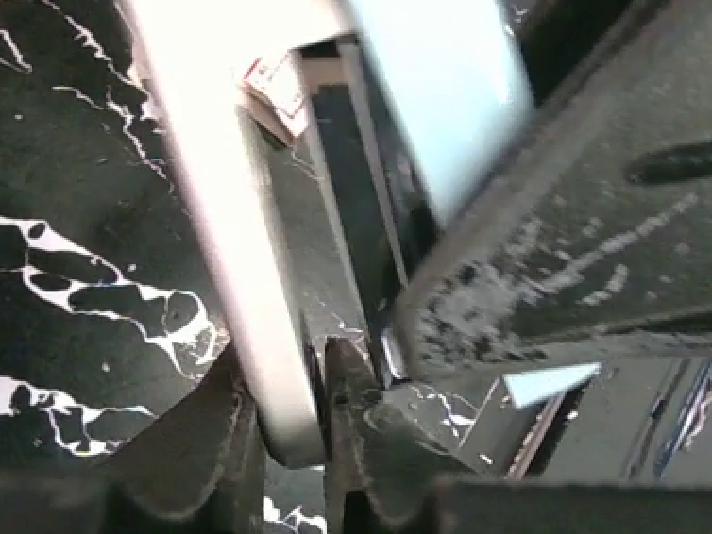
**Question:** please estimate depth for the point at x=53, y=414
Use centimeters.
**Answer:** 26.3

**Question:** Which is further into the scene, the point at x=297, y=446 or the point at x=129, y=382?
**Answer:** point at x=129, y=382

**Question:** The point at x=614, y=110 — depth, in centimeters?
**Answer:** 8.1

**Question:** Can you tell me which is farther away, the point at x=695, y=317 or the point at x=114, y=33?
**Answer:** point at x=114, y=33

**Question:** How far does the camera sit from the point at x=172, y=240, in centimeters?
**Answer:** 28.9

